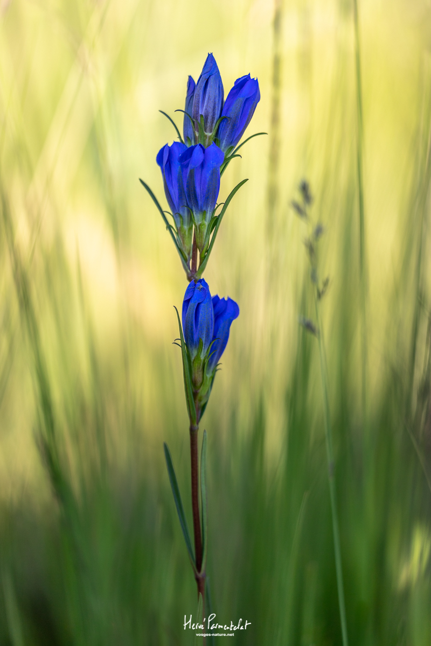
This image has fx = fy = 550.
> Camera-to-pointed leaf pair located at (187, 377) range? Roughly is fine.
18 cm
> Give an estimate of the overall length of the narrow green leaf located at (204, 498). Roughly is fine.
5 cm
> Can you tell how far the narrow green leaf located at (204, 498) is from the camera? Roughly is fine.
18 cm
> What's the span of the pointed leaf pair located at (187, 377) along its longest direction? Roughly is fine.
4 cm
> What's the span of the cluster of blue flower buds located at (200, 213) along its longest direction? Roughly is fine.
13 cm
> How long would the blue gentian flower located at (176, 191) be if I held it up to a ruler? Roughly is fine.
4 cm
